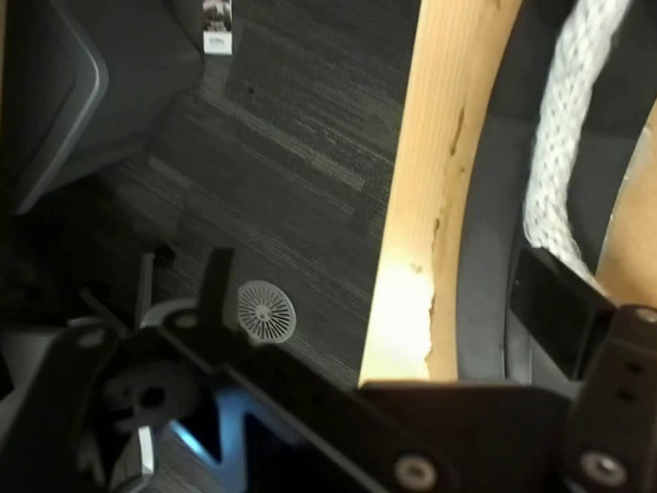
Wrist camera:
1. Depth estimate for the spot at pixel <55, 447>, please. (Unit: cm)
7.4
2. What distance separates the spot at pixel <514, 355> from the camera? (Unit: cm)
26.6
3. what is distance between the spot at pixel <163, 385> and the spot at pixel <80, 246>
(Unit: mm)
1709
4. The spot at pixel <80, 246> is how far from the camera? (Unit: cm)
162.3
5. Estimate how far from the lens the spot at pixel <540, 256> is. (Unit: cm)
15.3
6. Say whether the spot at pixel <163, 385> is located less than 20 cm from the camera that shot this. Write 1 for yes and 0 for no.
1
